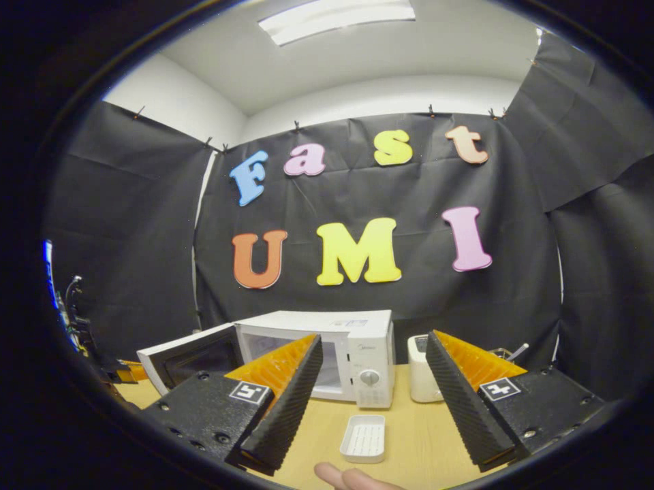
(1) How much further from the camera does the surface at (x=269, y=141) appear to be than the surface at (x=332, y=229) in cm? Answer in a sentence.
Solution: The surface at (x=269, y=141) is farther by 17.6 centimetres.
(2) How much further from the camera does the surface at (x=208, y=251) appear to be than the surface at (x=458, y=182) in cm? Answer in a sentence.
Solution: The surface at (x=208, y=251) is farther by 21.5 centimetres.
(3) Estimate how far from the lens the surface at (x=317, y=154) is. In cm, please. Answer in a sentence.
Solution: It's roughly 109.6 centimetres from the lens.
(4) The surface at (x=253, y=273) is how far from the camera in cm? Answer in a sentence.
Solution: It's 101.0 centimetres away.
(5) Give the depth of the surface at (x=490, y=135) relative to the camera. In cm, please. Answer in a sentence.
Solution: It's about 78.6 centimetres away.
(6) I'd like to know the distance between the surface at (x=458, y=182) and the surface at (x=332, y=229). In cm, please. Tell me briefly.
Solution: About 63.6 centimetres.
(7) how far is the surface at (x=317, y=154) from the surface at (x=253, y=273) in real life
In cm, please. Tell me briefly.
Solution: 76.8 centimetres
